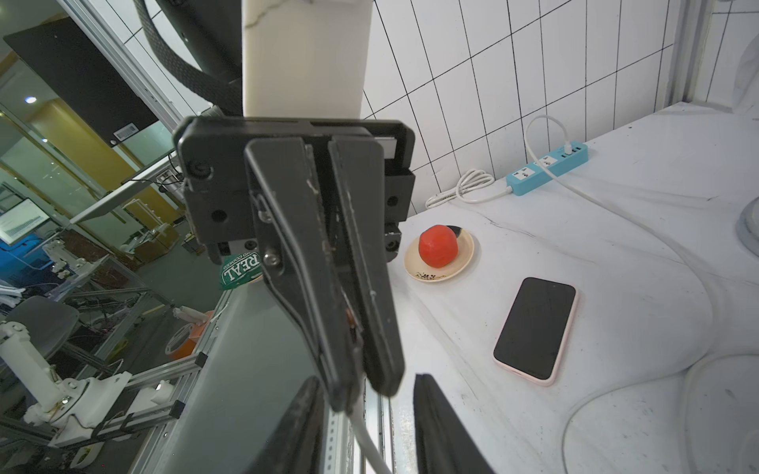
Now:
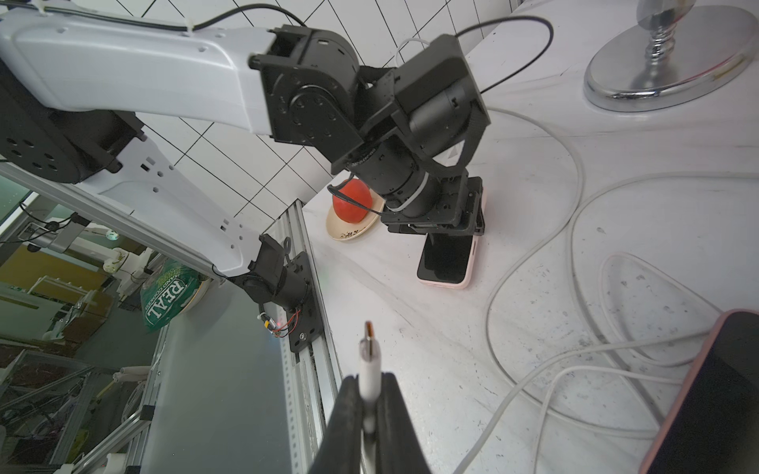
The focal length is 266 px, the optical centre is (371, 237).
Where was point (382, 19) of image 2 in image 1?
[514, 87]
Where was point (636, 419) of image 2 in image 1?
out of view
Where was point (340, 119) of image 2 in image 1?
moved
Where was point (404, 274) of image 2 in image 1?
[478, 341]
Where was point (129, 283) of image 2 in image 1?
hidden
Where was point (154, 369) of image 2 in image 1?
[213, 322]
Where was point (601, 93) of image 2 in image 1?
[757, 238]
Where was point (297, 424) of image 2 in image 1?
[337, 439]
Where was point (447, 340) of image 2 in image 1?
[514, 430]
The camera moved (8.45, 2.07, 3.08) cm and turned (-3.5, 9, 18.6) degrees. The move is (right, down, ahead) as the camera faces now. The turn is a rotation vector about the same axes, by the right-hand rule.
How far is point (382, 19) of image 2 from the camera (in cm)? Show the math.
Same point in image 1: (514, 87)
Lens distortion: small, but non-square pixels can throw off triangulation
Depth by eye ≈ 59.4 cm
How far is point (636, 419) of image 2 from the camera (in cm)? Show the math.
Same point in image 1: out of view, so can't triangulate
Depth by eye ≈ 21.6 cm
